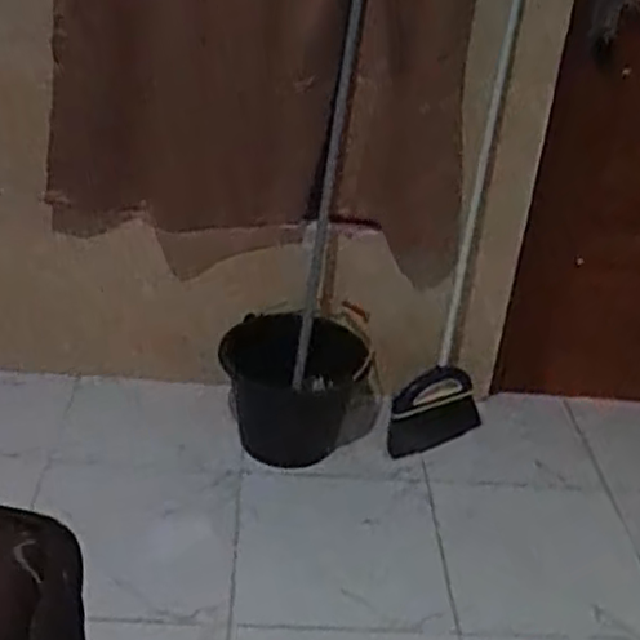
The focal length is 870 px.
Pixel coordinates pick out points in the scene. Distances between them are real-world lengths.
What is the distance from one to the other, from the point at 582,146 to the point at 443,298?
415 millimetres

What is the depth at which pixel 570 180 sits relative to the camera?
1722 mm

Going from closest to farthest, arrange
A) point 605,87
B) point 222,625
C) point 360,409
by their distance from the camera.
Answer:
1. point 222,625
2. point 605,87
3. point 360,409

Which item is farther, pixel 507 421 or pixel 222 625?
pixel 507 421

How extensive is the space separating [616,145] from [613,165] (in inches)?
2.05

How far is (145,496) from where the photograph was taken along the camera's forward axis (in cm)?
171.2

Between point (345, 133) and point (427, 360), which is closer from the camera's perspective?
point (345, 133)

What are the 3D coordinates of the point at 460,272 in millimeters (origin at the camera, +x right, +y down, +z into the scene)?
(289, -97, 1795)

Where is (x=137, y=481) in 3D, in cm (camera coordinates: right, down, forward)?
(-35.6, 31.5, 172.4)

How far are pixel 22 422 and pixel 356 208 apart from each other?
776mm

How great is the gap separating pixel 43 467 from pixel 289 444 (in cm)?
49.0

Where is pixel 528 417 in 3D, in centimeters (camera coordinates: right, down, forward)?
(45.4, 21.2, 191.2)

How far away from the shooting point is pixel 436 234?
1.76 metres

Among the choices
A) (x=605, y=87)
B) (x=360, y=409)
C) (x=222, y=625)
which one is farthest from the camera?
(x=360, y=409)

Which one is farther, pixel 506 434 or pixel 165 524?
pixel 506 434

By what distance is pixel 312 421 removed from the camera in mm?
1845

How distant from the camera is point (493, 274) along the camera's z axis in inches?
72.13

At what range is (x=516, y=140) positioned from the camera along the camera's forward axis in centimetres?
162.5

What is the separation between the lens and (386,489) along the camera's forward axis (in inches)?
68.79

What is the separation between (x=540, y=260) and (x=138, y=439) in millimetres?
917

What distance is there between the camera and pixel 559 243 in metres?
1.84

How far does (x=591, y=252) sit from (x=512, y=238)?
19.4 centimetres

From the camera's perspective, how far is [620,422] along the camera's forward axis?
1942 mm
